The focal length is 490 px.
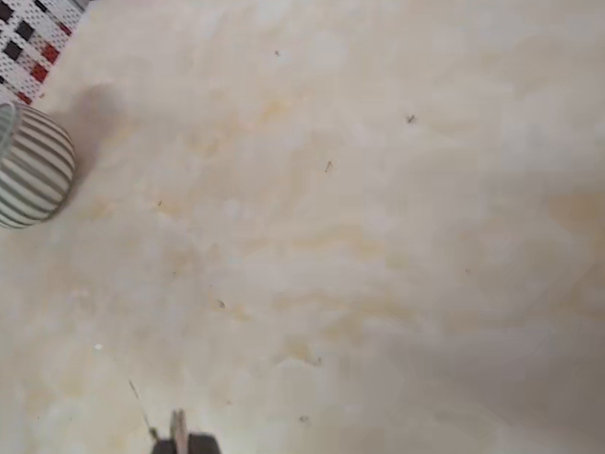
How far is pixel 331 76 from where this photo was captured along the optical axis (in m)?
0.318

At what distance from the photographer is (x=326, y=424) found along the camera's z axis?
230 millimetres

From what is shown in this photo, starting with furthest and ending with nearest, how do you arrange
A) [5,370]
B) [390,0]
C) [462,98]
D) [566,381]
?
1. [5,370]
2. [390,0]
3. [462,98]
4. [566,381]

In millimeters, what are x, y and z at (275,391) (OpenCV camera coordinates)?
(-15, 75, 245)

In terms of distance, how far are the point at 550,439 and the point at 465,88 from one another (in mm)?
153

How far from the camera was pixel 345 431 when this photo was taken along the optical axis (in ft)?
0.739

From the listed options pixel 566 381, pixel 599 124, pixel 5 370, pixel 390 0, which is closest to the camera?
pixel 566 381

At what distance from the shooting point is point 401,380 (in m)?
0.225

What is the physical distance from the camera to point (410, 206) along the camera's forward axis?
0.257m

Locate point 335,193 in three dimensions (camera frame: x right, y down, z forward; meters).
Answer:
(0.015, -0.018, 0.279)

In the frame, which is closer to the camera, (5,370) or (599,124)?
(599,124)

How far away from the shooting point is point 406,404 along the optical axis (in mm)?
220

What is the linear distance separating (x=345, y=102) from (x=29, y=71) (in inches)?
19.65

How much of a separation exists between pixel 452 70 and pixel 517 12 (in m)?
0.039

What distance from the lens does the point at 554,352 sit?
0.208m

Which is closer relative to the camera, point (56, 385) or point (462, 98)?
point (462, 98)

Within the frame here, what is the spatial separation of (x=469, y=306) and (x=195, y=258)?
0.156 meters

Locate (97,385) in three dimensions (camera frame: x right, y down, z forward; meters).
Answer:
(-0.132, 0.096, 0.297)

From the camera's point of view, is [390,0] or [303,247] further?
[390,0]

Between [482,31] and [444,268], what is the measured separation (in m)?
0.125

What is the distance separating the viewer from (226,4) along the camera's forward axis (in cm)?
41.1

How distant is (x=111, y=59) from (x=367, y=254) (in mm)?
361

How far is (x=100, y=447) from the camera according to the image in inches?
10.85
